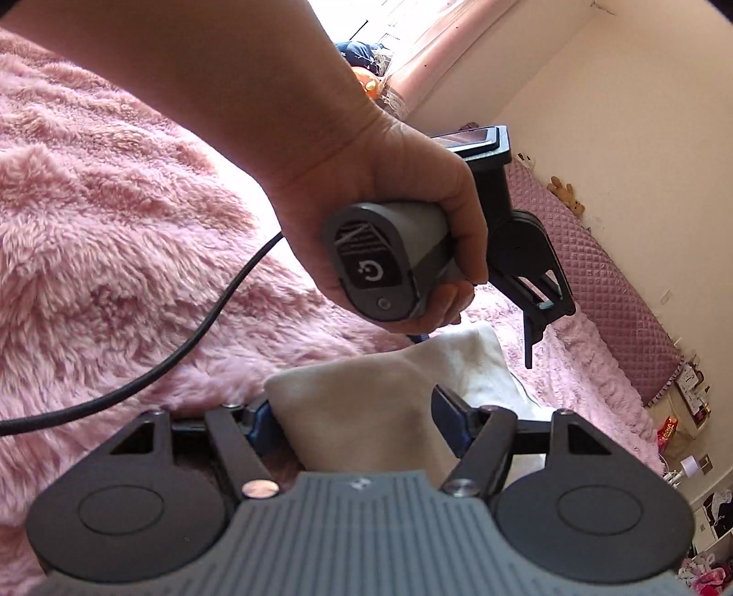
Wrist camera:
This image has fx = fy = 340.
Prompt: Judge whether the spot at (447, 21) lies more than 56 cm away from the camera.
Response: yes

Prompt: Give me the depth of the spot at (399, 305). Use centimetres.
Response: about 11.2 cm

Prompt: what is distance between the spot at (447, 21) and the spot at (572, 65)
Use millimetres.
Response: about 1319 mm

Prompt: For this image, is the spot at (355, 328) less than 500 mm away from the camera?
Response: yes

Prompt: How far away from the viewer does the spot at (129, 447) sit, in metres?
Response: about 0.064 m

